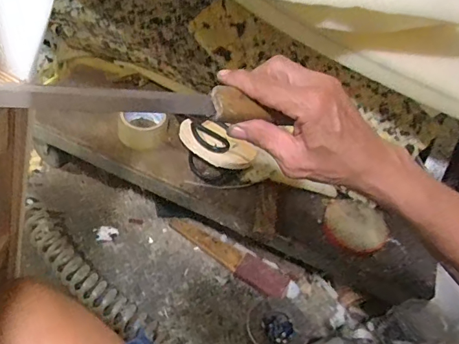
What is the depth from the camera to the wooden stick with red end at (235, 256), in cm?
88.3
